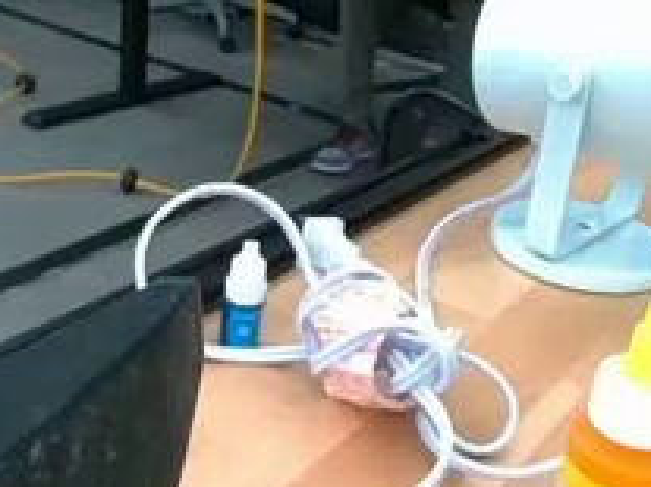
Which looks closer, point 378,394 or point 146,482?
point 146,482

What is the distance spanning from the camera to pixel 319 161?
2978 millimetres

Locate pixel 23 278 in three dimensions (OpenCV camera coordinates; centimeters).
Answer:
(-63.5, 6.8, 225.9)

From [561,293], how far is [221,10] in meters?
3.20

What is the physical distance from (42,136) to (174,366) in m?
3.00

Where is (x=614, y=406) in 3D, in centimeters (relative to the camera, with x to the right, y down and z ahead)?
(8.1, 4.5, 28.3)

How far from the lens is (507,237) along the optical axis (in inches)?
22.32

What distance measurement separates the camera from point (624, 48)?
474 mm

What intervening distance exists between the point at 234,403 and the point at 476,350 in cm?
12.1

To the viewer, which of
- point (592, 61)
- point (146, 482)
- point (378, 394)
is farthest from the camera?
point (592, 61)

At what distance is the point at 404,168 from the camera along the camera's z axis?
2.097 ft

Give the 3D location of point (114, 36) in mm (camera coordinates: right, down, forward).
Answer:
(-775, -779, 3838)

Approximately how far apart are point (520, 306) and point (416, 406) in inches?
5.67

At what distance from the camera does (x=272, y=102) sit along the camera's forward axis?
3.38 m

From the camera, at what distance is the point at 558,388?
452 millimetres

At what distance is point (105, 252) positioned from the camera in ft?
7.87

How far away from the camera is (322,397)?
0.43 metres

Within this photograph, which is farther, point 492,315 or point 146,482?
point 492,315

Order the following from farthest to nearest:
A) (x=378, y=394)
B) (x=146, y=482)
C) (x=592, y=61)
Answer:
(x=592, y=61)
(x=378, y=394)
(x=146, y=482)

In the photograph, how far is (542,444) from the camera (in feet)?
1.35

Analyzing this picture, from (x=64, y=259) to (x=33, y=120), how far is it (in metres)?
0.81

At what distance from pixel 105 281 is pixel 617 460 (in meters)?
2.07
